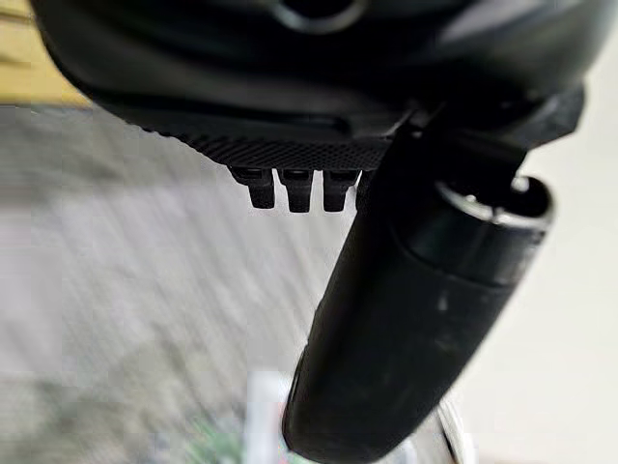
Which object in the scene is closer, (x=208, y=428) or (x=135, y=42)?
(x=135, y=42)

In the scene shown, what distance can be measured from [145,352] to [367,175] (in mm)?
707

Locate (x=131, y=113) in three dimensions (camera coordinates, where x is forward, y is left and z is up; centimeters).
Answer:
(6.4, 4.3, 2.9)

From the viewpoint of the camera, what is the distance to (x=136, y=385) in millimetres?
607

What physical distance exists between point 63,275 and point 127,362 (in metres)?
0.212

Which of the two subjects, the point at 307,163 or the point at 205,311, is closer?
the point at 307,163

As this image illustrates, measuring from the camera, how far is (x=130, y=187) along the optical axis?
2.260 feet

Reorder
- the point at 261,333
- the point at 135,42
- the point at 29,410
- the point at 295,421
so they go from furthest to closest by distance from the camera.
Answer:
the point at 261,333
the point at 29,410
the point at 295,421
the point at 135,42

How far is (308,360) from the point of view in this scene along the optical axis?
0.092 metres

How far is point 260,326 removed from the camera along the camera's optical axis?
916 mm

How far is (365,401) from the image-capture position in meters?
0.077

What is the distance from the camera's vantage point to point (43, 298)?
51.9 centimetres

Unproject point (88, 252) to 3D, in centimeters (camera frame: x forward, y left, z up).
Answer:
(59.1, 48.0, -1.5)

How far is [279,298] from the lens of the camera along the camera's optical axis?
40.08 inches

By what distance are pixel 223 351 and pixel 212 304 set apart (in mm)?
128

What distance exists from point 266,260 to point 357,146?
3.128 ft

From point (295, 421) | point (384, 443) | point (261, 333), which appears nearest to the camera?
point (384, 443)

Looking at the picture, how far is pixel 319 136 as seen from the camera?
0.078 metres

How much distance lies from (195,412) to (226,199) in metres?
0.586

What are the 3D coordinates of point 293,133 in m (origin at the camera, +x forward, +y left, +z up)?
(0.078, 0.008, 0.030)

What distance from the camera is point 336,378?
77 millimetres

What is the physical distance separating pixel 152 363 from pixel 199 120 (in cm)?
72.8

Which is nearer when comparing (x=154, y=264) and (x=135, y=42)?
(x=135, y=42)
